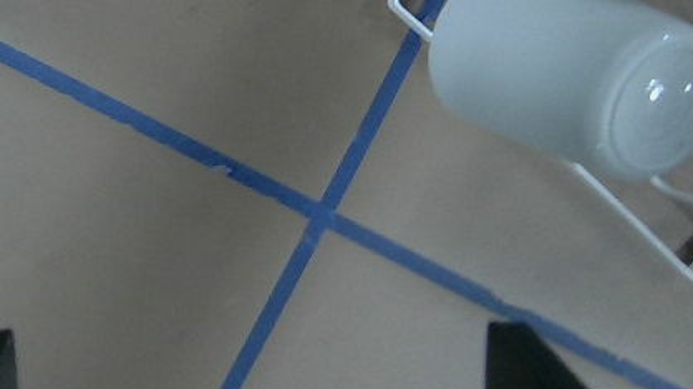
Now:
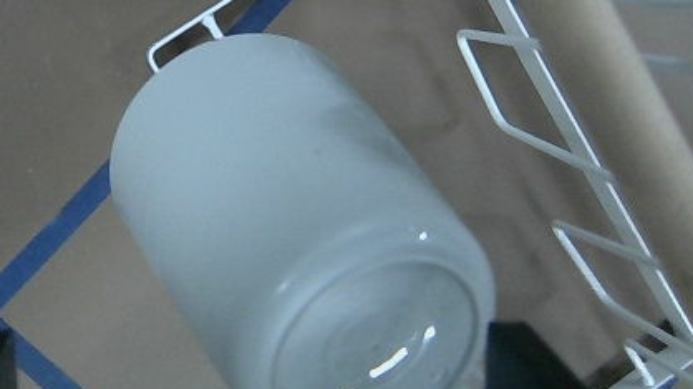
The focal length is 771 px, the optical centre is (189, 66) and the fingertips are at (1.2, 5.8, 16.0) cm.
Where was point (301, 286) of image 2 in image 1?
[615, 81]
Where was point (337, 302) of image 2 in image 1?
[636, 85]
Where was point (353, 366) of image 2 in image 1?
[651, 120]
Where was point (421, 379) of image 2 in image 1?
[689, 119]
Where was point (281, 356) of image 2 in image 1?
[613, 123]
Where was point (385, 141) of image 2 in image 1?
out of view
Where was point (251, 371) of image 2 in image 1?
[597, 136]
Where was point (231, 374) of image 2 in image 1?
[583, 145]
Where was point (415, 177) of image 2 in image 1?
[648, 8]
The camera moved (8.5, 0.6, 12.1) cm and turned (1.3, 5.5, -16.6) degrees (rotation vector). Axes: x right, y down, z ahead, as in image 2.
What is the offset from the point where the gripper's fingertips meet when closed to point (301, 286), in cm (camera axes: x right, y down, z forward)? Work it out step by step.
Match in image 1: (615, 81)
Lens distortion: small
Without the rotation = (615, 81) rotated by (-1.3, -5.5, 16.6) degrees = (502, 203)
Disparity in x = 502 − 301 = 201 px
Pixels from centre = 502 − 189 = 313 px
Depth = (focal length × move right − pixels from centre × move ahead) ÷ disparity = (771 × 8.5 − 313 × 12.1) ÷ 201 = (6553.5 − 3787.3) ÷ 201 = 2766.2 ÷ 201 = 13.8 cm
Right of the camera = (x − centre x) × depth ÷ focal length = (301 − 189) × 13.8 ÷ 771 = 2.0 cm
Down from the camera = (y − centre y) × depth ÷ focal length = (286 − 66) × 13.8 ÷ 771 = 3.9 cm
From the fingertips = (right, down, depth) − fingertips = (2.0, 3.9, 13.8) − (1.2, 5.8, 16.0) = (0.8, -1.9, -2.2) cm
Between the fingers? no
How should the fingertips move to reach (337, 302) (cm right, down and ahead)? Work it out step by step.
Match in image 1: (636, 85)
Lens distortion: small
Without the rotation = (636, 85) rotated by (-1.3, -5.5, 16.6) degrees = (519, 212)
Disparity in x = 519 − 337 = 182 px
Pixels from centre = 519 − 189 = 330 px
Depth = (focal length × move right − pixels from centre × move ahead) ÷ disparity = (771 × 8.5 − 330 × 12.1) ÷ 182 = (6553.5 − 3993) ÷ 182 = 2560.5 ÷ 182 = 14.1 cm
Right of the camera = (x − centre x) × depth ÷ focal length = (337 − 189) × 14.1 ÷ 771 = 2.7 cm
Down from the camera = (y − centre y) × depth ÷ focal length = (302 − 66) × 14.1 ÷ 771 = 4.3 cm
From the fingertips = (right, down, depth) − fingertips = (2.7, 4.3, 14.1) − (1.2, 5.8, 16.0) = (1.5, -1.5, -1.9) cm
Between the fingers? maybe
